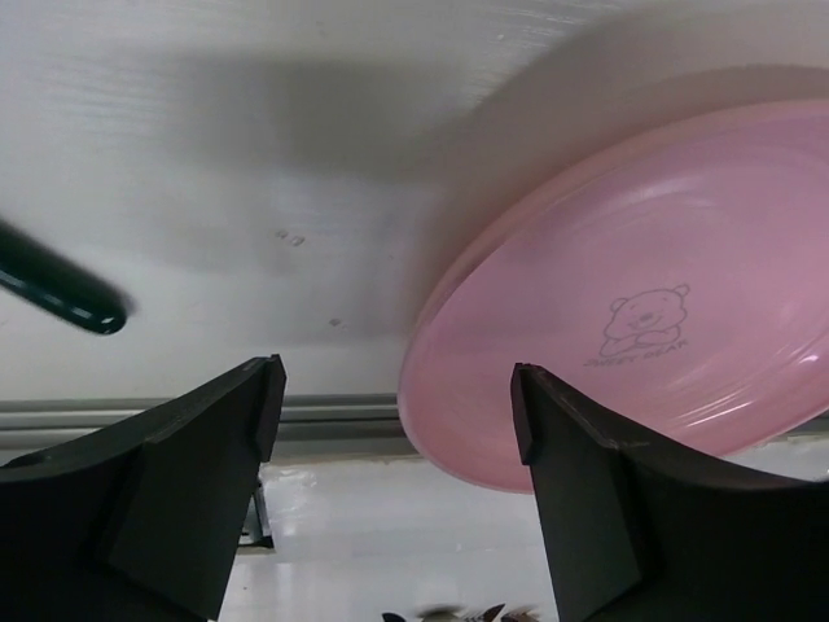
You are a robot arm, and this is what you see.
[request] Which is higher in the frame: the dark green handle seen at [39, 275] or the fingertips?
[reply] The dark green handle seen at [39, 275].
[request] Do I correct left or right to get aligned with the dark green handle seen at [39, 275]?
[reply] Left.
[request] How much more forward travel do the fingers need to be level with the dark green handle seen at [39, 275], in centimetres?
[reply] About 1.9 centimetres.
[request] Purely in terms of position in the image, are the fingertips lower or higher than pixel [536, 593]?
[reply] Higher.
